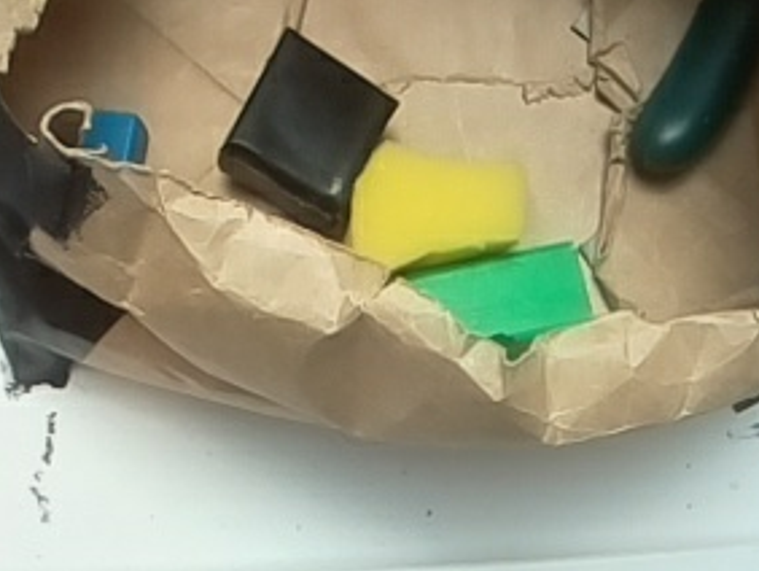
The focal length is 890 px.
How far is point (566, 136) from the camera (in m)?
0.290
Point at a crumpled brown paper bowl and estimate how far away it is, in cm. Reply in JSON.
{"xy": [313, 313], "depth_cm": 17.6}
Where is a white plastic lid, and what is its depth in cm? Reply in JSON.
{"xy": [391, 518], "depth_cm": 27.8}
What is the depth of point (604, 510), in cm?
27.7
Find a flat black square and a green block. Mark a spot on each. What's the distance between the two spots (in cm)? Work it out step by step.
Flat black square: at (305, 127), depth ≈ 26.5 cm
Green block: at (523, 289), depth ≈ 27.1 cm
Offset in the image plane ≈ 8.2 cm
Depth offset = 27.1 - 26.5 = 0.6 cm
Distance = sqrt(offset in the image plane^2 + depth offset^2) = sqrt(8.2^2 + 0.6^2) = 8.2 cm
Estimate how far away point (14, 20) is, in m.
0.197
